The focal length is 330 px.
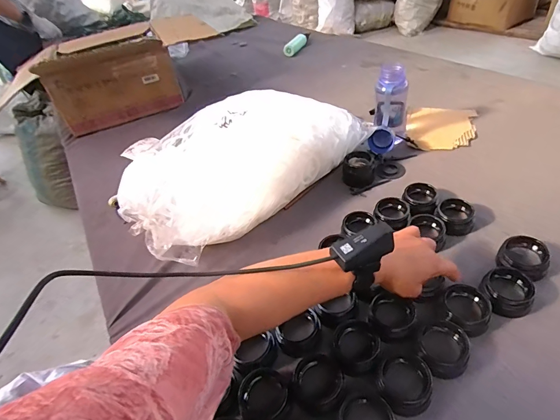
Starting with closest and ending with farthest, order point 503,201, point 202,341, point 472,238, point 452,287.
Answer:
point 202,341 < point 452,287 < point 472,238 < point 503,201

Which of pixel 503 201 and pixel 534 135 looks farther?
pixel 534 135

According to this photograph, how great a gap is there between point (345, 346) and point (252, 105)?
1.596 feet

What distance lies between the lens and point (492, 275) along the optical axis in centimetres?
47.6

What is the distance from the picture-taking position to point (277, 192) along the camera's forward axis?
0.62 meters

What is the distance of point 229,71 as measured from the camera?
4.658 ft

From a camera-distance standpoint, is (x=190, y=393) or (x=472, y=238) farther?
(x=472, y=238)

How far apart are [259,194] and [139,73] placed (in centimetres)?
83.4

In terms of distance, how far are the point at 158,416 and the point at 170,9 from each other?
2311 millimetres

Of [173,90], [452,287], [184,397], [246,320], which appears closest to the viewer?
[184,397]

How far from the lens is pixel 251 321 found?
1.167 ft

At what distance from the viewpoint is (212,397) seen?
34.5 centimetres

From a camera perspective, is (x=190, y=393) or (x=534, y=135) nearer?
(x=190, y=393)

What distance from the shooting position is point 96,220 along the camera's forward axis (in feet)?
2.62

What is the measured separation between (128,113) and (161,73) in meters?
0.18

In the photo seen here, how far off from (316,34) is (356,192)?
4.109ft

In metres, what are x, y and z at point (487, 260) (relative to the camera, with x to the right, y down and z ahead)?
(0.344, 0.084, 0.541)

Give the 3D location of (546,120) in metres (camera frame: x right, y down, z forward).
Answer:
(0.645, -0.216, 0.784)

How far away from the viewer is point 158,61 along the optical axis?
3.740 ft

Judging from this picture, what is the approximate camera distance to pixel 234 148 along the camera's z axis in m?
0.64

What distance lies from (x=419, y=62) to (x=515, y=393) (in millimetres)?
1078

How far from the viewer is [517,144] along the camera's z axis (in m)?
0.73

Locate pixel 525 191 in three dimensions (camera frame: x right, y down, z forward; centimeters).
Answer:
(48.3, -3.6, 64.0)
